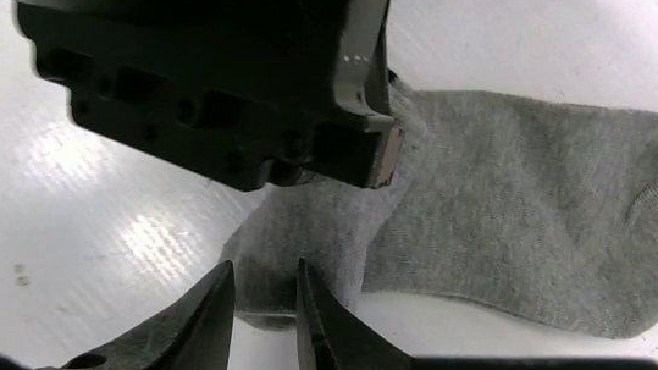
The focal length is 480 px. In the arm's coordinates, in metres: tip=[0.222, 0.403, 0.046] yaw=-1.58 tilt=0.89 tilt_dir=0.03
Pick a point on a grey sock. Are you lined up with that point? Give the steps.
Grey sock: pixel (519, 208)
Where the gripper would land if lowered vertically: (265, 274)
Error right in the picture ≈ 0.091 m
Error up in the picture ≈ 0.022 m
Picture right, in the arm's axes = (cos(yaw), sin(yaw)) = (cos(-1.58), sin(-1.58)) = (-0.009, -1.000)
Picture up, in the arm's axes = (-sin(yaw), cos(yaw)) = (1.000, -0.009)
Move = error right · picture right + error up · picture up = 0.091 · (-0.009, -1.000) + 0.022 · (1.000, -0.009) = (0.021, -0.091) m
Goal = tip + move = (0.222, 0.403) + (0.021, -0.091) = (0.243, 0.312) m
Distance to move = √(0.021² + (-0.091)²) = 0.093 m
Lined up (within 0.02 m)? 0.093 ≥ 0.02, so no
